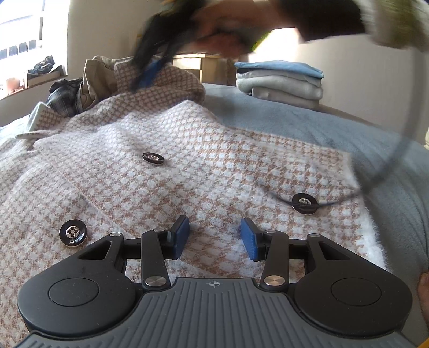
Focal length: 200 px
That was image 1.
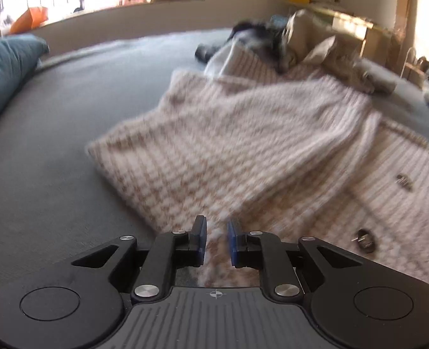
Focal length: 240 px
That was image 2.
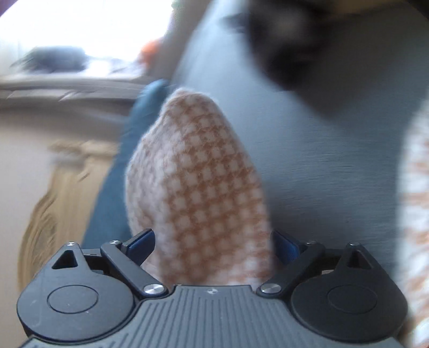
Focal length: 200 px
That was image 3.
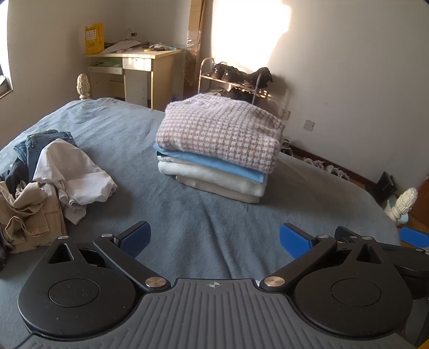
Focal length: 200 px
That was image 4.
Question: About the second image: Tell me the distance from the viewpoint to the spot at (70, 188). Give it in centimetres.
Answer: 23.1

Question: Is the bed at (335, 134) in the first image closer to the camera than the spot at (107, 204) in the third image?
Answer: Yes.

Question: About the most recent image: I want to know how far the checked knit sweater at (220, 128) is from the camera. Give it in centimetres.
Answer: 38.7

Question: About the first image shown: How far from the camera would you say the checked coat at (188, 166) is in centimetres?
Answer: 22.5

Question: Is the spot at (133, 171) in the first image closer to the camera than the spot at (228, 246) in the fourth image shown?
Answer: Yes.

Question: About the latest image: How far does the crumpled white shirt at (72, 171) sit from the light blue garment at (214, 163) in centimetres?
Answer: 37.7

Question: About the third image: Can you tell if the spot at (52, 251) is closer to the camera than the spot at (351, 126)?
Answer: No.

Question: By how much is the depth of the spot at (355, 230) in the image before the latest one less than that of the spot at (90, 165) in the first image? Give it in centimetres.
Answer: 9.8

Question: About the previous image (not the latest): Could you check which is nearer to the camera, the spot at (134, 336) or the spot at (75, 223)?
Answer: spot at (134, 336)

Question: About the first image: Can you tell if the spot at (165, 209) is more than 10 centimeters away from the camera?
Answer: Yes.

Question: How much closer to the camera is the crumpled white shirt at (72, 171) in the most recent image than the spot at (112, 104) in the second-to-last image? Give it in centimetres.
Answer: 84.8

